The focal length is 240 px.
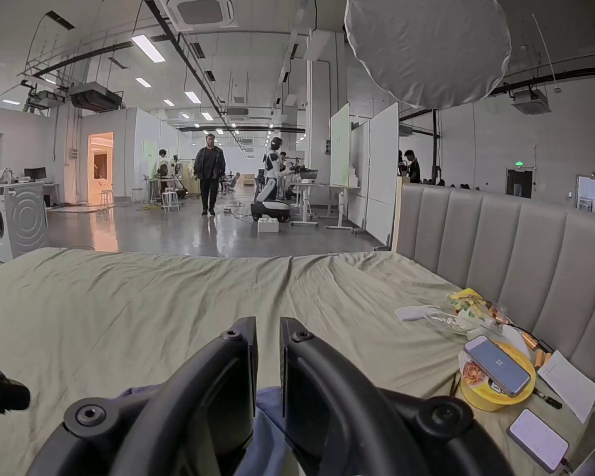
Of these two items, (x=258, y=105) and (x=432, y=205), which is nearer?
(x=432, y=205)

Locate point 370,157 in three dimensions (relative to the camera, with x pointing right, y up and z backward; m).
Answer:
(1.113, 1.181, -3.314)

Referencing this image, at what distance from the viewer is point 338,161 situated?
4.124 m

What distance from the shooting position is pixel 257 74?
6210mm

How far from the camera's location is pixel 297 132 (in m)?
6.704

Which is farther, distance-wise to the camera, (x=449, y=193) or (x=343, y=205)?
(x=343, y=205)

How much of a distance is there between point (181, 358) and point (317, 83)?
21.492 feet

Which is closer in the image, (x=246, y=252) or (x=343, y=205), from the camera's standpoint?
(x=246, y=252)

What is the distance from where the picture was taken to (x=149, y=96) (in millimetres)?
5670

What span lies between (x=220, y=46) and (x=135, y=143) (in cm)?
378.9

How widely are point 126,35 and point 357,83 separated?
6450 millimetres

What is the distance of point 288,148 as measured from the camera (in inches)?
271.25

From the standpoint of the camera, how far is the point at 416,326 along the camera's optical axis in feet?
1.809

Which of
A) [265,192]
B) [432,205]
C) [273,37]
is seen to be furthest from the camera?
[273,37]

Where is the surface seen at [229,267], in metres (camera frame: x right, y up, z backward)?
(-0.262, -0.118, -0.892)

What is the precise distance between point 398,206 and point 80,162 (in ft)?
27.076

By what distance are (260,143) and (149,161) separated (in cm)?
356.8

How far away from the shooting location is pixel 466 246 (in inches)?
27.77

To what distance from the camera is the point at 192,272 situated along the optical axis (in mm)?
815

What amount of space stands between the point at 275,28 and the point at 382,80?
5.768 m

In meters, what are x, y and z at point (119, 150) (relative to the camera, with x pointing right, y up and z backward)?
(-5.170, 2.524, -5.243)

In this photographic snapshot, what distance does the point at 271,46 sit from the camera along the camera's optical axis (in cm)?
513.9

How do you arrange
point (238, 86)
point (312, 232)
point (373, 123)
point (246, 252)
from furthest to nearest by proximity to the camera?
1. point (238, 86)
2. point (312, 232)
3. point (373, 123)
4. point (246, 252)
